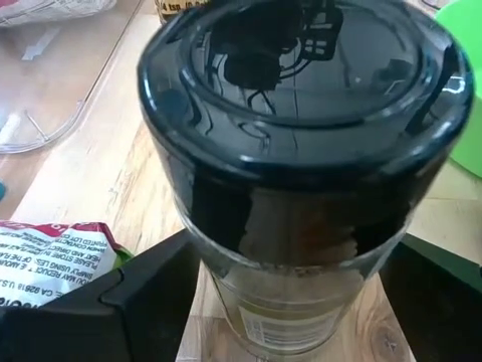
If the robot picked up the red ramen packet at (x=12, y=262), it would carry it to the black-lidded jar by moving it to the right in the frame.
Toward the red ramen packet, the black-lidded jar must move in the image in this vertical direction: down.
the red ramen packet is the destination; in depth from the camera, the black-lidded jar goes farther
